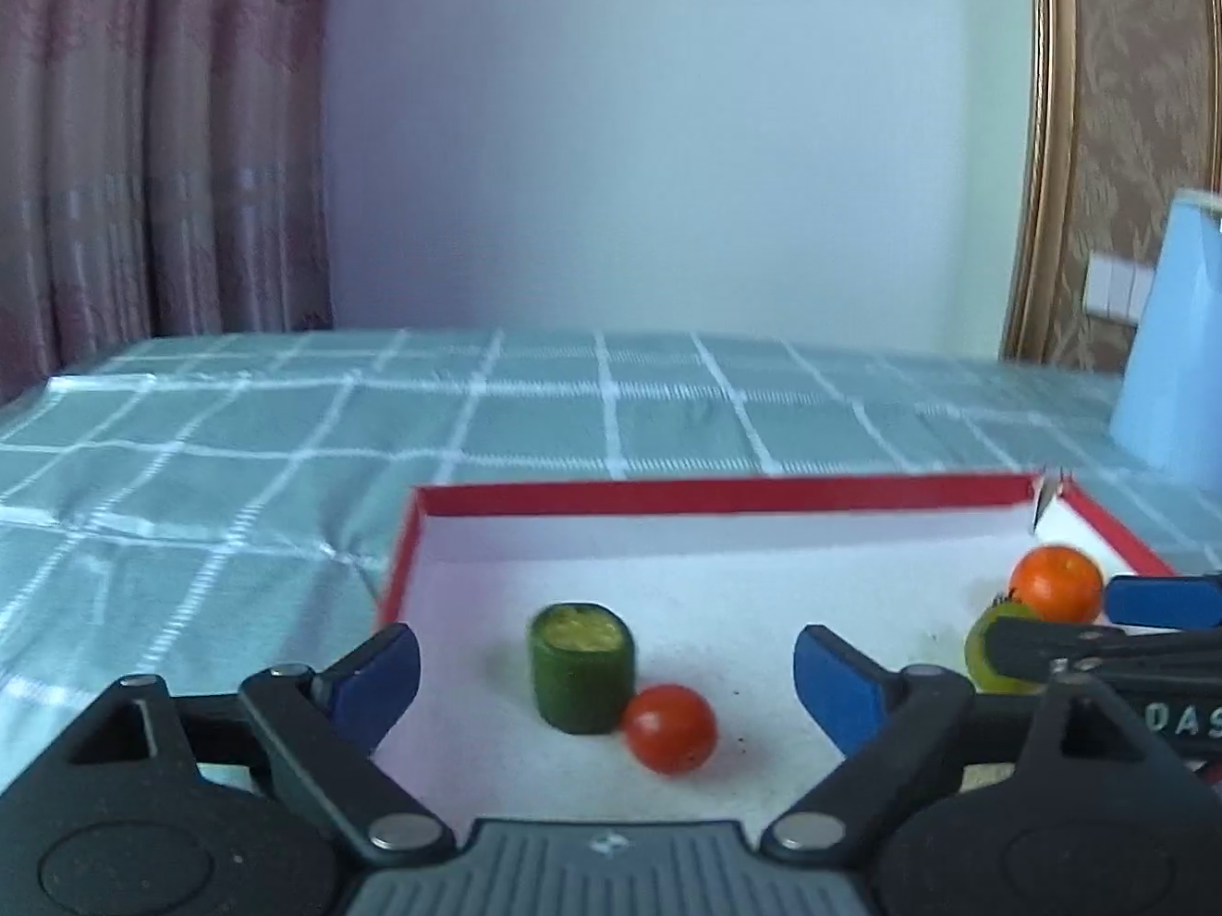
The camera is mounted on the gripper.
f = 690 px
Is it accurate to tell a viewer of this photo that the green tomato near (974, 651) sits on the left side of the red tomato near (671, 730)?
A) no B) yes
A)
Measuring sideways from the green tomato near (974, 651), which edge of the frame, left or right, could a ruler reach in the shortest distance?
A) right B) left
A)
